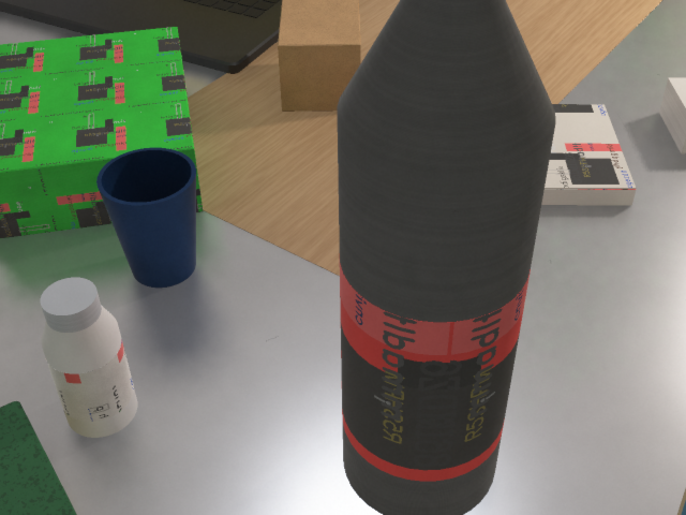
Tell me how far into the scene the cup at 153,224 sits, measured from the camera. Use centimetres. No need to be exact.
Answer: roughly 57 centimetres
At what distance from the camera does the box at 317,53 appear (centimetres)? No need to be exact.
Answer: roughly 75 centimetres
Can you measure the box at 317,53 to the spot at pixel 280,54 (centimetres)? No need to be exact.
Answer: roughly 3 centimetres
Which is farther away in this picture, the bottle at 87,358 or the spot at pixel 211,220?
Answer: the spot at pixel 211,220
